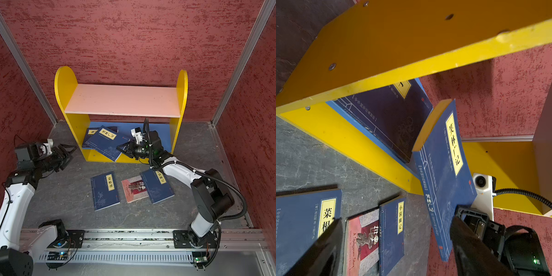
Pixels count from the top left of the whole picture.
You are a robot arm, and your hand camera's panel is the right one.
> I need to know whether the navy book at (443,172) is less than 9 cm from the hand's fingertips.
no
